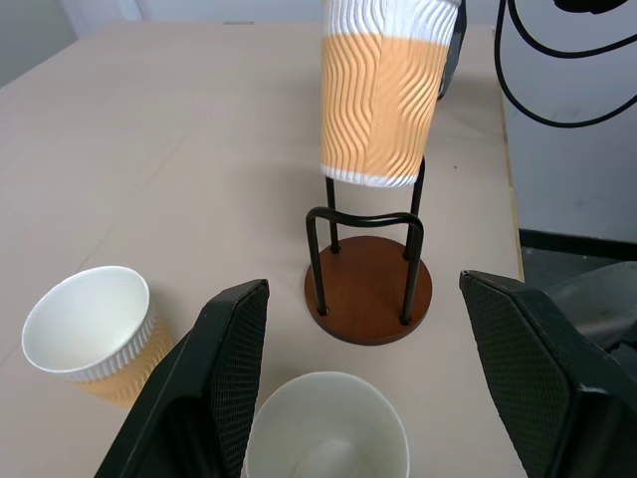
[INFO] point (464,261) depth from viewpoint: 32.3 cm
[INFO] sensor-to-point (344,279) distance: 31.1 cm
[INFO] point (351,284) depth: 30.8 cm
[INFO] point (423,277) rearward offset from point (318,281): 4.3 cm
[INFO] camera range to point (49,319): 22.8 cm
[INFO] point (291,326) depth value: 29.9 cm
